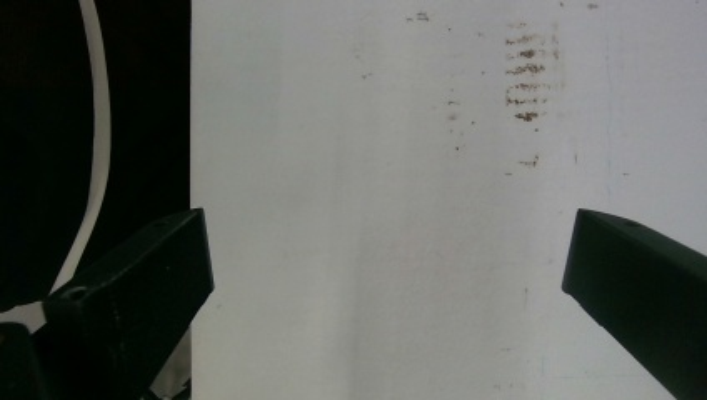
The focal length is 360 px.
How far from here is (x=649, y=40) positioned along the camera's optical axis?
261 mm

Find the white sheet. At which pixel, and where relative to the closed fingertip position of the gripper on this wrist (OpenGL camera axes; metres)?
[374, 167], offset (0.007, 0.032, -0.141)

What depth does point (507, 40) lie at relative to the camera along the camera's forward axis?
0.841 feet

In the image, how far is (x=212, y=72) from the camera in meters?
0.249

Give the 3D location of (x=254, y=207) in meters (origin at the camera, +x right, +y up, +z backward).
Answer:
(-0.068, -0.005, -0.251)

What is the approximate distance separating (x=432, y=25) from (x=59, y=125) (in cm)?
28.0

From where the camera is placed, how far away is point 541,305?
0.847 feet

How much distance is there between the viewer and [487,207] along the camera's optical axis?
0.842ft

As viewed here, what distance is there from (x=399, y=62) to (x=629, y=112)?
171 mm

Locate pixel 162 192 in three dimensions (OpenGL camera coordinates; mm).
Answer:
(-148, 7, -281)

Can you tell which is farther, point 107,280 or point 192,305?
point 192,305

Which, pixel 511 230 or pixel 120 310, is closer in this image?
pixel 120 310

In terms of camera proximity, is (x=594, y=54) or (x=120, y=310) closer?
(x=120, y=310)

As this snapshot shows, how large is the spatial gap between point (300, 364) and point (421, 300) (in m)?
0.095

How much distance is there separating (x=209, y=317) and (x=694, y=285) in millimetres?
254

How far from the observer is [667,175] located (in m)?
0.261

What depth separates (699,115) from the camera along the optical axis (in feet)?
0.860

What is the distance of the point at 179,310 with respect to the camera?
78 mm
